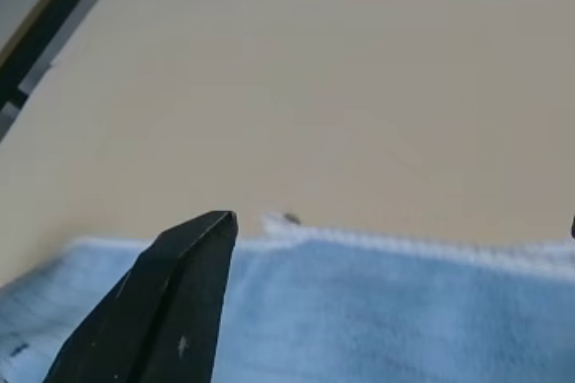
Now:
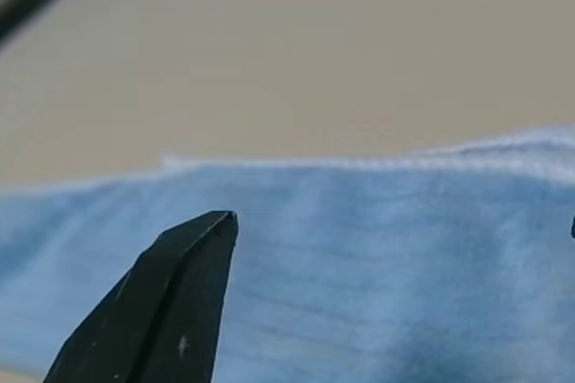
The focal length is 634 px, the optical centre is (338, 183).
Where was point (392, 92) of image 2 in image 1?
[524, 136]
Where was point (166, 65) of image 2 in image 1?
[243, 74]
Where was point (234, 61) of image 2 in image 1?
[319, 75]
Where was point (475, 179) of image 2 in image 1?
out of view
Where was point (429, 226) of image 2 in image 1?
out of view
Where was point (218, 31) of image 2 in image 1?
[293, 29]
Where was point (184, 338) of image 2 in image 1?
on the gripper
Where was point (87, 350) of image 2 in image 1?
on the gripper
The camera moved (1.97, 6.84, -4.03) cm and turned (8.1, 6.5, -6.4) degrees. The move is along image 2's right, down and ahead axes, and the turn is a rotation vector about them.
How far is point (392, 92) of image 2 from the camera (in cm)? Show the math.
In image 1: (524, 136)
Lens distortion: small
With the camera's turn undone = (524, 136) rotated by (-8.1, -6.5, 6.4) degrees = (447, 242)
Shift in y = 242 − 92 = 150 px
Pixels from centre = 242 − 183 = 59 px
Depth = (focal length × move down − pixels from centre × move ahead) / shift = (634 × 6.84 − 59 × (-4.03)) / 150 = (4336.56 − (-237.77)) / 150 = 4574.33 / 150 = 30.5 cm
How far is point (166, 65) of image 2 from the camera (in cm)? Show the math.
In image 1: (243, 74)
Lens distortion: small
With the camera's turn undone = (243, 74) rotated by (-8.1, -6.5, 6.4) degrees = (178, 149)
Shift in y = 149 − 65 = 84 px
Pixels from centre = 149 − 183 = -34 px
Depth = (focal length × move down − pixels from centre × move ahead) / shift = (634 × 6.84 − (-34) × (-4.03)) / 84 = (4336.56 − 137.02) / 84 = 4199.54 / 84 = 50.0 cm
